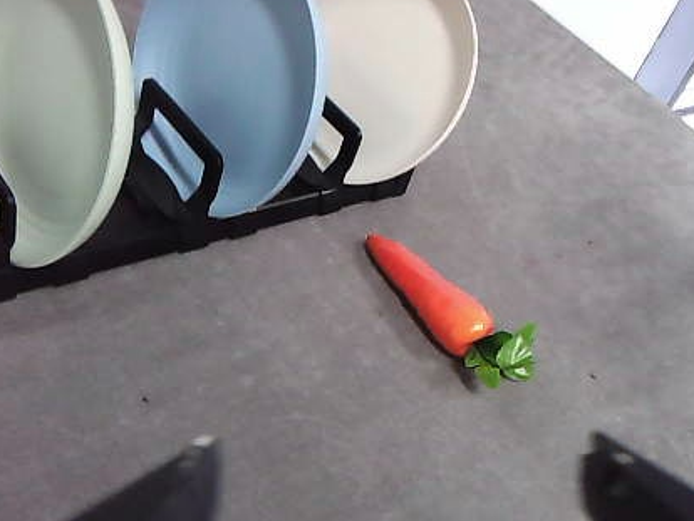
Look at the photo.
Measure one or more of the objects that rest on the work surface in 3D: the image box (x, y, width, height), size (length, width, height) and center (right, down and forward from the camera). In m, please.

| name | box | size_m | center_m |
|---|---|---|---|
| orange toy carrot | [365, 235, 171, 152] | [0.170, 0.045, 0.044] | [0.070, 0.035, 0.578] |

